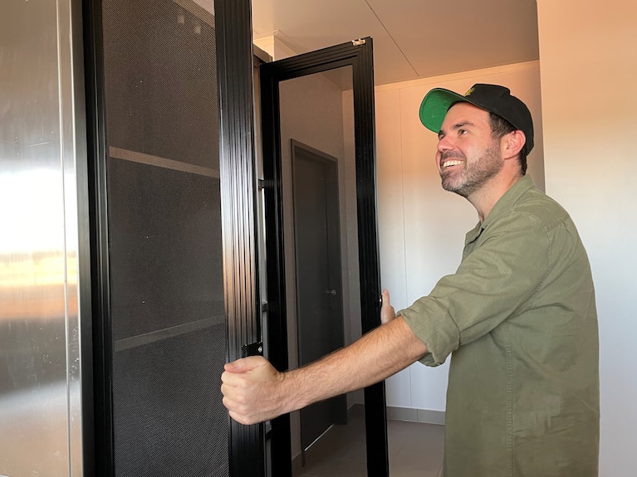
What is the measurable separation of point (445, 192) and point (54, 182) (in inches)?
121

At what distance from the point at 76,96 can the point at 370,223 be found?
1310 millimetres

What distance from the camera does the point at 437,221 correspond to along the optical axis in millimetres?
3787

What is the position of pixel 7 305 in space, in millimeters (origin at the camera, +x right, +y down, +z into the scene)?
(-826, 178, 1237)

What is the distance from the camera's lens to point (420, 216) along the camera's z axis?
12.6ft

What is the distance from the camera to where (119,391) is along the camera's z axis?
3.72ft

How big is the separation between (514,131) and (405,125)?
283 cm

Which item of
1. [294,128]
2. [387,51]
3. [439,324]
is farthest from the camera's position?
[387,51]

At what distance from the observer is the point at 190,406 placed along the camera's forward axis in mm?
1049

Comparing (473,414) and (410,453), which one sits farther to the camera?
(410,453)

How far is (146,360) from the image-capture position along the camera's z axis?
1103 mm

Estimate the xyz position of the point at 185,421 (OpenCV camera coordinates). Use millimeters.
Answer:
(-298, 412, 1057)

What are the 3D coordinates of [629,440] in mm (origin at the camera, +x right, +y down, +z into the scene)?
(1312, 851, 2033)

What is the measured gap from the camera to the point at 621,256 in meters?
2.05

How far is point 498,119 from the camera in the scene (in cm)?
115

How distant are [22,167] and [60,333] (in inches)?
17.5

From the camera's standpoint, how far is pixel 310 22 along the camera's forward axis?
2615mm

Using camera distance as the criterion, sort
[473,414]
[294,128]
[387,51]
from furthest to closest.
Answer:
1. [387,51]
2. [294,128]
3. [473,414]

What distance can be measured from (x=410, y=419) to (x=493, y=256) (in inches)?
132

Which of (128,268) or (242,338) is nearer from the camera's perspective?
(242,338)

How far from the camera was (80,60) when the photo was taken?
1.15 m

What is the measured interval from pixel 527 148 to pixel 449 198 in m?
2.65

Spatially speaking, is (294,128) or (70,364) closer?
(70,364)
